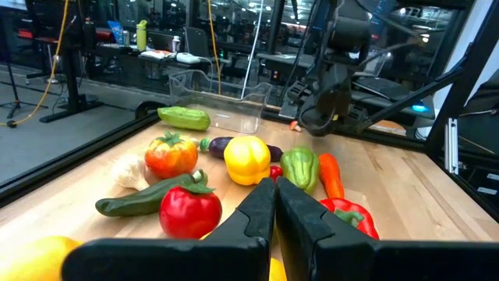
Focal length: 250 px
The yellow pepper at (246, 152) is the target; the vertical direction the red pepper at (351, 211) needs to travel in the image is up.
The direction the red pepper at (351, 211) must move sideways to be horizontally centred in the image is left.
The way the tomato at (172, 151) must go, vertically in the frame, to land at the red pepper at (351, 211) is down.
